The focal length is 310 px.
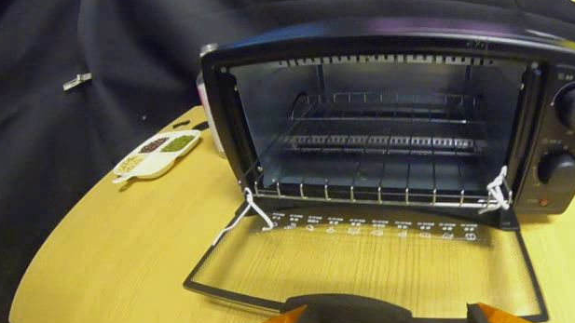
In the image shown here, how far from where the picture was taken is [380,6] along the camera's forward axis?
1.930 feet

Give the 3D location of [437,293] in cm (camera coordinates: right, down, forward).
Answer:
(11.1, 12.0, 19.6)

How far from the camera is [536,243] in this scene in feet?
0.671

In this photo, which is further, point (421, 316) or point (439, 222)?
point (439, 222)

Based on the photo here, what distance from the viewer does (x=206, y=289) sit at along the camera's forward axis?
0.241 meters

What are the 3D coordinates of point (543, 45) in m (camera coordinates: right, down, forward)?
(0.149, -0.093, 0.128)

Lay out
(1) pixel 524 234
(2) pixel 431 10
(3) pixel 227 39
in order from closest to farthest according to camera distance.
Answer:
1. (1) pixel 524 234
2. (2) pixel 431 10
3. (3) pixel 227 39

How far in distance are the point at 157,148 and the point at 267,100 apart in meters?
0.331

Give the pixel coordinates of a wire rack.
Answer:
(369, 144)

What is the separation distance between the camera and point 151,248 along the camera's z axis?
0.327m

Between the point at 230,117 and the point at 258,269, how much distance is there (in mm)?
152

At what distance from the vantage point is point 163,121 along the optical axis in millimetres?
837

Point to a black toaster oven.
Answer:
(403, 116)

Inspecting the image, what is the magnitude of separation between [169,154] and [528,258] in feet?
1.713

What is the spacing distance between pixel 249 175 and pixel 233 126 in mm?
56

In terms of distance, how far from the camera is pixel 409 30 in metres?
0.166

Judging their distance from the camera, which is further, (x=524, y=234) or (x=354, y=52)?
(x=524, y=234)

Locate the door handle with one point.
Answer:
(359, 315)

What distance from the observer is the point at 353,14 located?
0.617 m

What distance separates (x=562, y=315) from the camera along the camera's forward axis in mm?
133
